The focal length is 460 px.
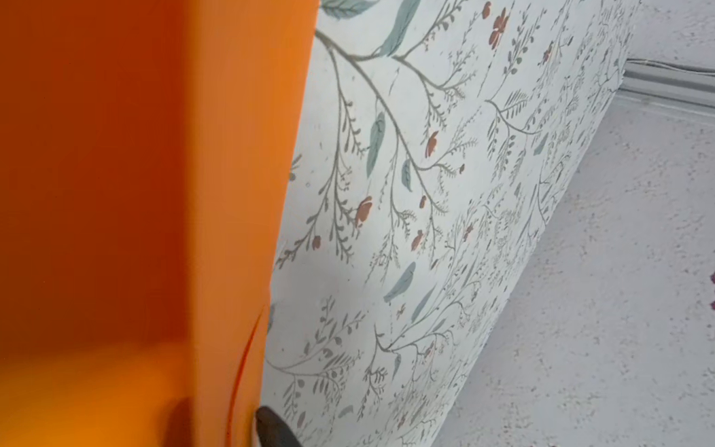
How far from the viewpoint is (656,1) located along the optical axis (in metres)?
0.625

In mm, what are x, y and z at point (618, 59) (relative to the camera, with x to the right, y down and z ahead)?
(276, -172, 609)

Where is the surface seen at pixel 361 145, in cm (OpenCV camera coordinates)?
(-0.1, -2.5, 16.6)

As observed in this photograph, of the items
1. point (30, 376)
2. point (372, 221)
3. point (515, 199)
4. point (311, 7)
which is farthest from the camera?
point (515, 199)

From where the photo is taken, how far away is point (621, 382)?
2.262 ft

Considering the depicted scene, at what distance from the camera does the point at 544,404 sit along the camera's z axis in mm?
706

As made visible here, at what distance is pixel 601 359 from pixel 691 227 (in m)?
0.188

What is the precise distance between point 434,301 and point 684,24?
1.647 feet

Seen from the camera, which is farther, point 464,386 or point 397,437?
point 464,386

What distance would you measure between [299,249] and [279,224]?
2.0 centimetres

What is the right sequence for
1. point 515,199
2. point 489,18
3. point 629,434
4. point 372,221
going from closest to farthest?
point 372,221 < point 489,18 < point 515,199 < point 629,434

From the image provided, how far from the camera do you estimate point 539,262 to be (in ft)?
2.443

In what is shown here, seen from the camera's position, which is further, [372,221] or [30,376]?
[372,221]

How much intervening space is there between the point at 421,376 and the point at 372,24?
339mm

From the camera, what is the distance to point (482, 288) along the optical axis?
49.1 centimetres

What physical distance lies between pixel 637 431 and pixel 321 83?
69.7 cm

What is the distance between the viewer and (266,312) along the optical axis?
148 millimetres

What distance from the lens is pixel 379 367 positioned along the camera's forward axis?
0.302 meters

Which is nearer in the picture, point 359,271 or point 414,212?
point 359,271

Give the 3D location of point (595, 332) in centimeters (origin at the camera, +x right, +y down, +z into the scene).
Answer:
(29.5, 13.5, 70.9)

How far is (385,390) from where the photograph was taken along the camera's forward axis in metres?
0.339

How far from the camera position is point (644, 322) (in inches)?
27.44

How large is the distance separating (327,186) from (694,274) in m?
0.677
